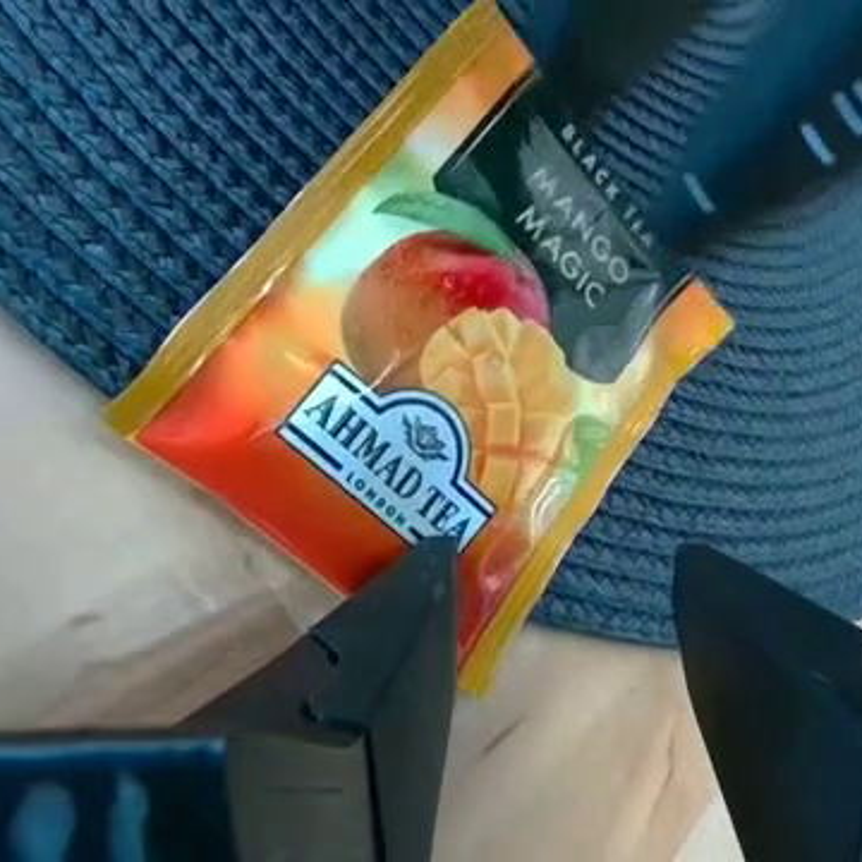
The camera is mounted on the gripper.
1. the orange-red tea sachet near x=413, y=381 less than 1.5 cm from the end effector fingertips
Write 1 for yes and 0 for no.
0
